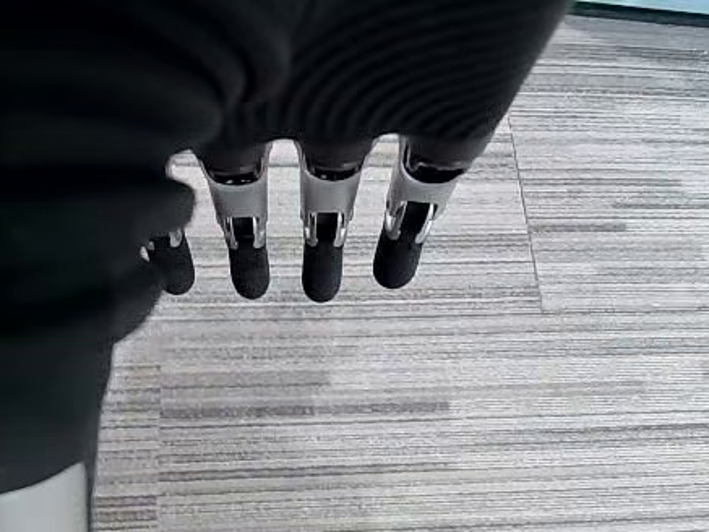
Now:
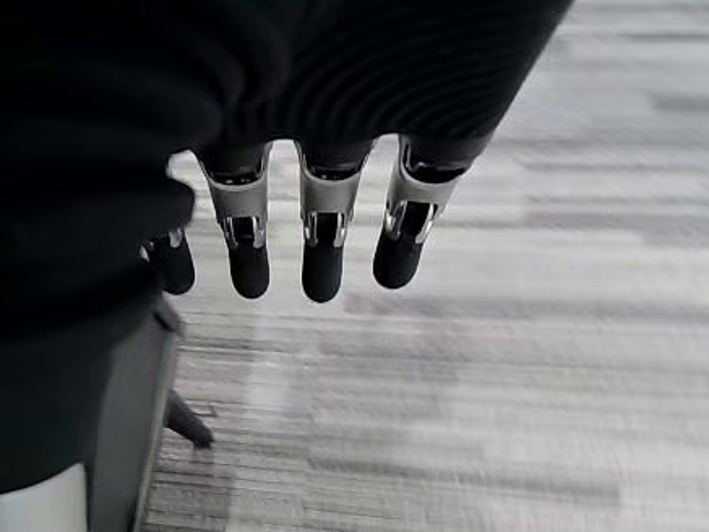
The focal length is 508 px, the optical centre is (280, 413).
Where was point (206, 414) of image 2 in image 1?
hidden
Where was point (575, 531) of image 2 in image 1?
[416, 445]
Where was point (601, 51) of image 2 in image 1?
out of view
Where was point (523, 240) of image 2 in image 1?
hidden
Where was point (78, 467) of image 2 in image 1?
on the gripper
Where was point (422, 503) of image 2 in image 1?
[278, 439]
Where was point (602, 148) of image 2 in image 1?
hidden
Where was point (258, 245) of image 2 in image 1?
on the gripper
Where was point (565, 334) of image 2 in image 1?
hidden
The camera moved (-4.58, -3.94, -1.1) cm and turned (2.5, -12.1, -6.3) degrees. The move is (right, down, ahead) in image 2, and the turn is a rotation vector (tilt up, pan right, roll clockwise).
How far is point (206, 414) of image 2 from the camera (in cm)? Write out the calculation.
Match in image 1: hidden, so can't triangulate
Estimated depth ≈ 62.6 cm
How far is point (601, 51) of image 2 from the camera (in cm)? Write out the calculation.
Match in image 1: out of view, so can't triangulate
Estimated depth ≈ 69.3 cm
